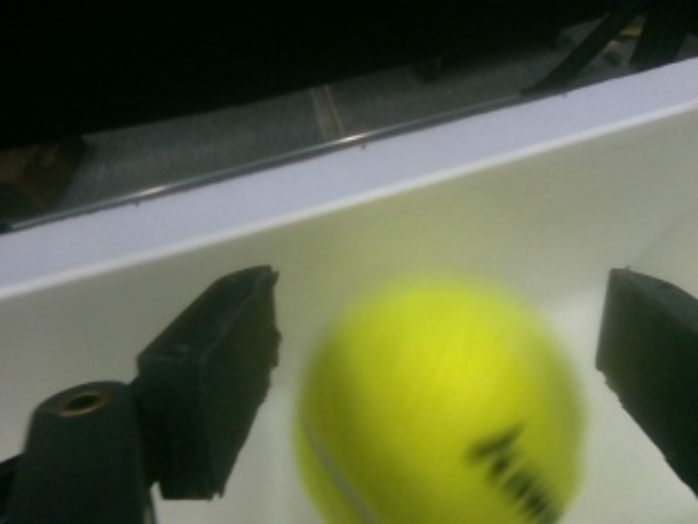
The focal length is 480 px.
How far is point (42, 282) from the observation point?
4.59 inches

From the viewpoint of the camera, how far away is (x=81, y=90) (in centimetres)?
106.9

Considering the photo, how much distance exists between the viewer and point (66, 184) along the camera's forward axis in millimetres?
1246

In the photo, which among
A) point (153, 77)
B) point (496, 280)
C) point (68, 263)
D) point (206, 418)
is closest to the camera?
point (206, 418)

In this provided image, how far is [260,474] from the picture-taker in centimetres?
17.6

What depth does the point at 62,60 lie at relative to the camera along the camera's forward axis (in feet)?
3.286

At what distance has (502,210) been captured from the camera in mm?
135

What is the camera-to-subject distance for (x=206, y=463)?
6.9 centimetres

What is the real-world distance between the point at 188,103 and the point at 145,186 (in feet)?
0.780

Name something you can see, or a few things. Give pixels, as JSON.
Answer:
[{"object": "yellow tennis ball", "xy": [439, 402]}]

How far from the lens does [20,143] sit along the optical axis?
116.0cm

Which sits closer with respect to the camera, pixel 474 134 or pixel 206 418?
pixel 206 418

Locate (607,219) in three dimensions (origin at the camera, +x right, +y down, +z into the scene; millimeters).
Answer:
(87, -14, 151)

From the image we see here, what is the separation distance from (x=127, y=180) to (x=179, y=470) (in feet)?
4.286

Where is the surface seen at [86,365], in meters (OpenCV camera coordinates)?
(-0.071, 0.028, 0.137)

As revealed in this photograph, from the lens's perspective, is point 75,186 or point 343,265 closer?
point 343,265

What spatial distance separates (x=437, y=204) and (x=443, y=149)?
13.8 cm

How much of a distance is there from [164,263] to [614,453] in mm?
161
